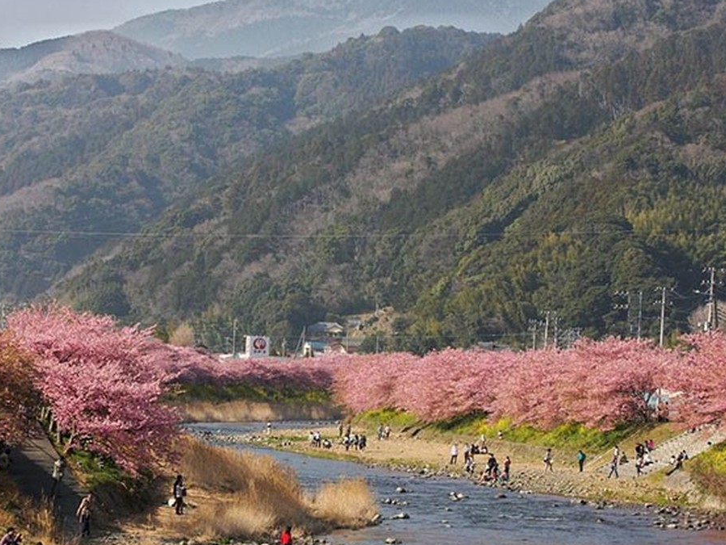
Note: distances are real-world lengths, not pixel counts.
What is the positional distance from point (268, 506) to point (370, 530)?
4.41m

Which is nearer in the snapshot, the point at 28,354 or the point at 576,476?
the point at 28,354

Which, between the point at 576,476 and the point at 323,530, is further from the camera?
the point at 576,476

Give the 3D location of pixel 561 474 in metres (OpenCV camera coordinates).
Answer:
(11.17, 11.33, 78.38)

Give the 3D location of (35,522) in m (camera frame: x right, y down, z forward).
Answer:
(-10.07, 7.70, 42.69)

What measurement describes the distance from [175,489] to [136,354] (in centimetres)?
1078

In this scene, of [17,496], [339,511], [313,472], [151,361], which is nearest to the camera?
[17,496]

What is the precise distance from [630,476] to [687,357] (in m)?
9.44

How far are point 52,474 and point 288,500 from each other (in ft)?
29.0

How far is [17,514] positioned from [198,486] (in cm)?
1560

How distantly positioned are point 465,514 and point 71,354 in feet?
58.1

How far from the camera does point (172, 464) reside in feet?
184

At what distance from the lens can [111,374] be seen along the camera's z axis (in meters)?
50.5

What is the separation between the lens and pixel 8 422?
4657 centimetres

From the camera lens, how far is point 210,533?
46.8m

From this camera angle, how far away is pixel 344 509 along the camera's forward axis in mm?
52893

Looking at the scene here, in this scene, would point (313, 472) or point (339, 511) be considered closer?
point (339, 511)

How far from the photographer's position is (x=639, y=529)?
54727mm

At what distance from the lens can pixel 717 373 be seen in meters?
72.2

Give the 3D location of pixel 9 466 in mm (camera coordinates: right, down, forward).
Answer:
(-12025, 6581, 47139)

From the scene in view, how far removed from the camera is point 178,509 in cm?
5027

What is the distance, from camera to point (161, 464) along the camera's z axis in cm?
5482

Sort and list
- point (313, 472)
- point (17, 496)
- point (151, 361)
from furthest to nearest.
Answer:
point (313, 472), point (151, 361), point (17, 496)
